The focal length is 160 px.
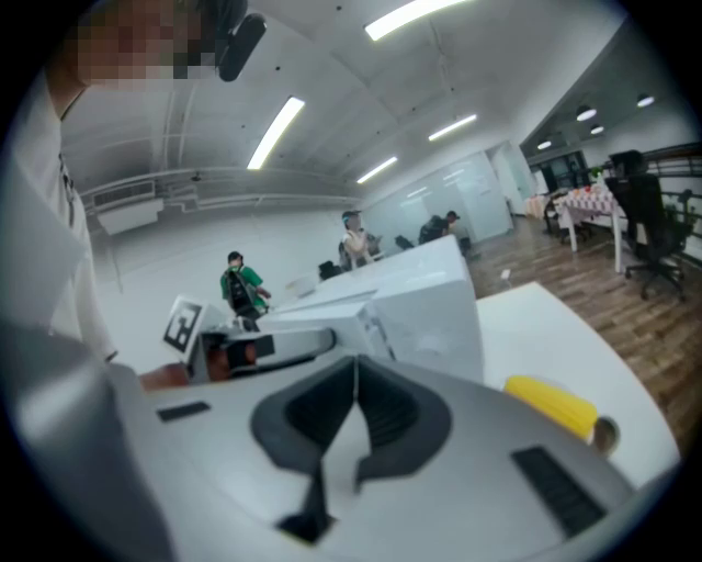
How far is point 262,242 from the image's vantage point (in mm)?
3136

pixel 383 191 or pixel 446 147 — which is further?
pixel 383 191

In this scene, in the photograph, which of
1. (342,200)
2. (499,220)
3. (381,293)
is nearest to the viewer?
(381,293)

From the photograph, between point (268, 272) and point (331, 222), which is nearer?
point (268, 272)

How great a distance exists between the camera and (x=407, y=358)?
17.2 centimetres

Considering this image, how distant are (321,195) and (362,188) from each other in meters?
2.112

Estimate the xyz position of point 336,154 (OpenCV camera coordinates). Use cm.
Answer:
(-53.7, -334.5, 394.8)

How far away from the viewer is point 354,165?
4.676 meters

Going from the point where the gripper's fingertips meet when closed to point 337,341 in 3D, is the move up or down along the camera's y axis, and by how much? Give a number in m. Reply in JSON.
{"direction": "down", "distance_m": 0.023}

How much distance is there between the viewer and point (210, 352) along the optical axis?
0.127 m

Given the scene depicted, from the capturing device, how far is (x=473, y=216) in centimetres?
395.5

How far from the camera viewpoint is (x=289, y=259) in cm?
349.3

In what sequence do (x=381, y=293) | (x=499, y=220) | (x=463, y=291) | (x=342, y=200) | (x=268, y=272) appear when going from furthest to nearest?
(x=342, y=200), (x=499, y=220), (x=268, y=272), (x=381, y=293), (x=463, y=291)

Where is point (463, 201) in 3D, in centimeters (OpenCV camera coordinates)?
(307.3, -210.6, 398.9)

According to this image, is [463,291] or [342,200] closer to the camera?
[463,291]

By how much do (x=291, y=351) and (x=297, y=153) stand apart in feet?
14.707

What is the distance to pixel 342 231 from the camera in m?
5.190

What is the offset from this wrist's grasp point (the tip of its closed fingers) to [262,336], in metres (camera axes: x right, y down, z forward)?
(-0.079, 0.004, 0.029)

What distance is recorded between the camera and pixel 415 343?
16.1 cm

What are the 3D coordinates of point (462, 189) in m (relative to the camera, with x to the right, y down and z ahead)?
(3.031, -2.442, 3.901)

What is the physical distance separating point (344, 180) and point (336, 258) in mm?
2219

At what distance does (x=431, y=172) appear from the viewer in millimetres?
4209

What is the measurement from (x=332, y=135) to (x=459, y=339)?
4514 millimetres

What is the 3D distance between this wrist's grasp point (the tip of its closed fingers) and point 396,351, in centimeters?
9.6

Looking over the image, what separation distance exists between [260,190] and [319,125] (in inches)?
73.40

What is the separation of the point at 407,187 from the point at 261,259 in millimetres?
4658

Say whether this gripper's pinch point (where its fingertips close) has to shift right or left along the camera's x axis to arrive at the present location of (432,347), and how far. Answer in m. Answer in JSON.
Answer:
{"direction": "right", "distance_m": 0.084}
